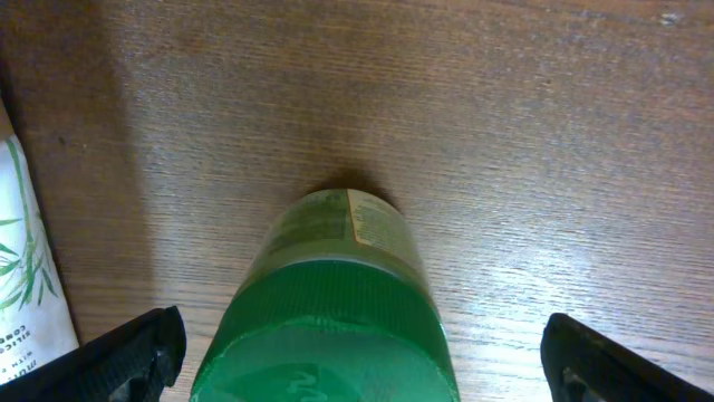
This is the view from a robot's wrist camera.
- What's the sideways correction so the jaws line up with the green bottle? Measure in millimeters.
- 4 mm to the left
